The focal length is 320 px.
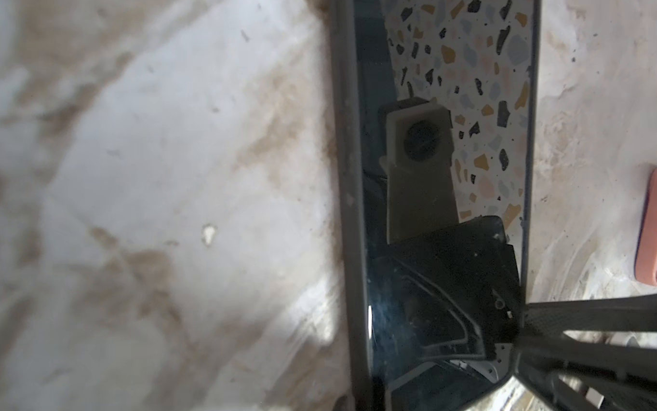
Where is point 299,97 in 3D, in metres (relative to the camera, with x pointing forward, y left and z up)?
(0.084, 0.007, 0.025)

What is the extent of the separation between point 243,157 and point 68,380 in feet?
0.176

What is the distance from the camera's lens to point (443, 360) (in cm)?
10.1

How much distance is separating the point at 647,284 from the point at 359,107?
23.0 centimetres

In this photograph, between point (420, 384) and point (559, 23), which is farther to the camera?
point (559, 23)

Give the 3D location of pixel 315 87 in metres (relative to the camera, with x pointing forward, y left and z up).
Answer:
(0.086, 0.003, 0.028)

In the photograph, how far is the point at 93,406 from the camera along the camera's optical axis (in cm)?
7.0

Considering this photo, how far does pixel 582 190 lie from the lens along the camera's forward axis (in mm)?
146

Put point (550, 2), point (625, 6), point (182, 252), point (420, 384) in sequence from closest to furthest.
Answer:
point (182, 252) < point (420, 384) < point (550, 2) < point (625, 6)

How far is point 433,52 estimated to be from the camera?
0.301 feet

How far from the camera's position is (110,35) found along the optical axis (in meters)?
0.069

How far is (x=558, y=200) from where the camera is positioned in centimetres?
13.8

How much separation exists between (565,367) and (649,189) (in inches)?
6.52

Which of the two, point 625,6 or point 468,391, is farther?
point 625,6

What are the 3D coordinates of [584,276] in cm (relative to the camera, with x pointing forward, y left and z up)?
(15.4, -13.6, -3.5)

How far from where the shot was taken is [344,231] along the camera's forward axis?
9.1 cm

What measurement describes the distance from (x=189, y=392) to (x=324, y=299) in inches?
1.46

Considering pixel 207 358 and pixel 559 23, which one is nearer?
pixel 207 358

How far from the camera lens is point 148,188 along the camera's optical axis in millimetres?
72

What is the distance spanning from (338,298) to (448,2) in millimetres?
84

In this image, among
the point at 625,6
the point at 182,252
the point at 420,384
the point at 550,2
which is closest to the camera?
the point at 182,252

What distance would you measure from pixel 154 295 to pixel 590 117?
18.7 centimetres

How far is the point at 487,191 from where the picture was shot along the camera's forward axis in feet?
0.338
